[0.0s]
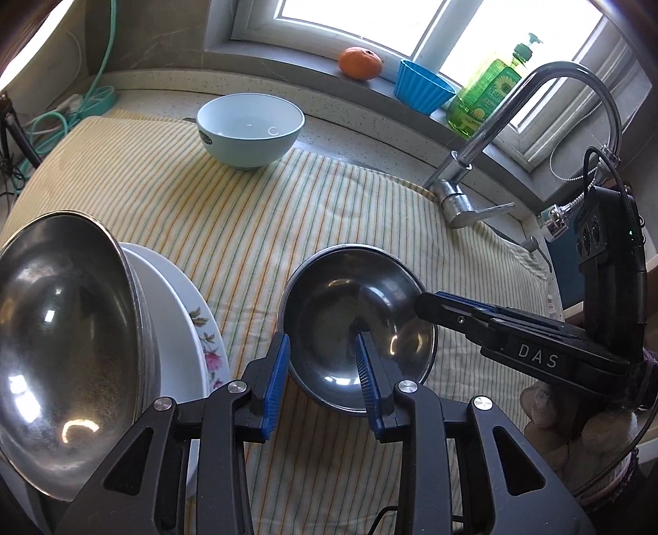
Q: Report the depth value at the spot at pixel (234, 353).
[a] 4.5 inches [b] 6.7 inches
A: b
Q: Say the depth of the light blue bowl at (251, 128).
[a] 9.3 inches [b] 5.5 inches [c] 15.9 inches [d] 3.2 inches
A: a
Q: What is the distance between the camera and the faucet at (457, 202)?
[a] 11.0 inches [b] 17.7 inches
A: a
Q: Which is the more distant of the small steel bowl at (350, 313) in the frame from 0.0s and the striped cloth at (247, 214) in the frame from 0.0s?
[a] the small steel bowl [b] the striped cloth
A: b
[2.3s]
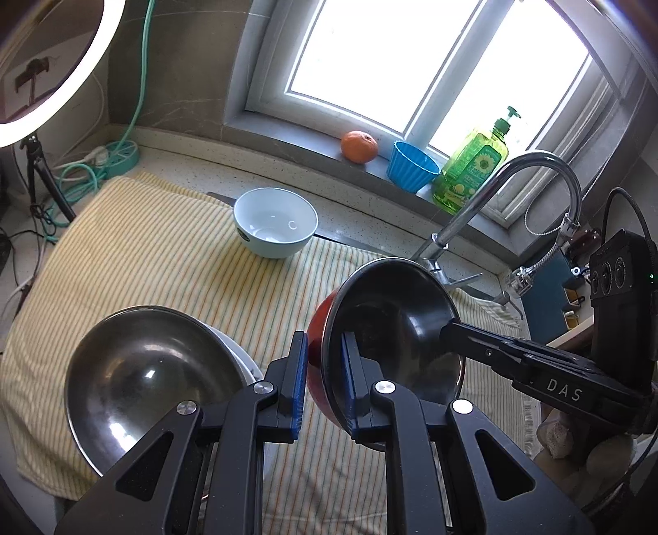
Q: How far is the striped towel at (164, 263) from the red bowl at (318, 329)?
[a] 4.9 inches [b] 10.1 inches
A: b
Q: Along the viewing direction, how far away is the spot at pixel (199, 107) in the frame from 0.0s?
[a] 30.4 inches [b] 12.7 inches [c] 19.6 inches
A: b
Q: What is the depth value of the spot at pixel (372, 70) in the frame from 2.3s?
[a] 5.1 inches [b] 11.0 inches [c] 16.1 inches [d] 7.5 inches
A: c
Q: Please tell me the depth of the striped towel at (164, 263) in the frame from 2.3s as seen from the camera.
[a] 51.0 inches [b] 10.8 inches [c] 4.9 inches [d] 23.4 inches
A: b
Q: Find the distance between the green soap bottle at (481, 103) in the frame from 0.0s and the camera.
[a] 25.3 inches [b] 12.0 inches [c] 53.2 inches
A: b
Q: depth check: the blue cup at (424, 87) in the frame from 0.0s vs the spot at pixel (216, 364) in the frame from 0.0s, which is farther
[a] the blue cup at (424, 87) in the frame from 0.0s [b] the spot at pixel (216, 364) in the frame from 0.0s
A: a
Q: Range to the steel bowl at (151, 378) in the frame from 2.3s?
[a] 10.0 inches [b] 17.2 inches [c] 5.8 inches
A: c
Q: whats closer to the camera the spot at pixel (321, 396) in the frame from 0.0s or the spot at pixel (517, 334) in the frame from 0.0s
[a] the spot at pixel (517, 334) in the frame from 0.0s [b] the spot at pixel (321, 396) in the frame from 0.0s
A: a
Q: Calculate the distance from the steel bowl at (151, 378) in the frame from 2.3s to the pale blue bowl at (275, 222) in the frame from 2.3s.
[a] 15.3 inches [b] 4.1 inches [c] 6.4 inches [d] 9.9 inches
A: d
